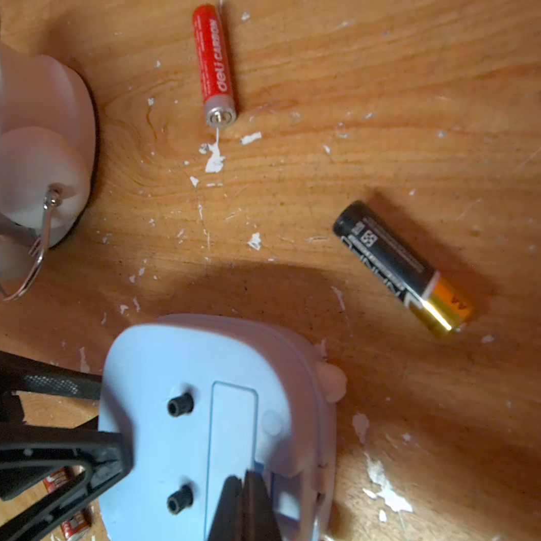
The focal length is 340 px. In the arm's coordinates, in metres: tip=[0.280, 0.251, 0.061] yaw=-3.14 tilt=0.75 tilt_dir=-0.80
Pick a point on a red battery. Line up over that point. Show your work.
Red battery: pixel (209, 32)
Spot straight below the gripper: (310, 443)
Offset right in the image ~ -0.040 m
Offset up in the image ~ 0.161 m
Image right, in the arm's axes = (cos(yaw), sin(yaw)) = (cos(-3.14), sin(-3.14)) = (-1.000, -0.002)
Image up, in the arm's axes = (-sin(yaw), cos(yaw)) = (0.002, -1.000)
Move = offset right * image right + offset up * image up = -0.040 * (-1.000, -0.002) + 0.161 * (0.002, -1.000) = (0.040, -0.161) m
New position = tip + move = (0.280, 0.251) + (0.040, -0.161) = (0.320, 0.090) m
Length of the move = sqrt(0.040**2 + (-0.161)**2) = 0.166 m
Lined up before the move (within 0.02 m)? 0.166 >= 0.02, so no
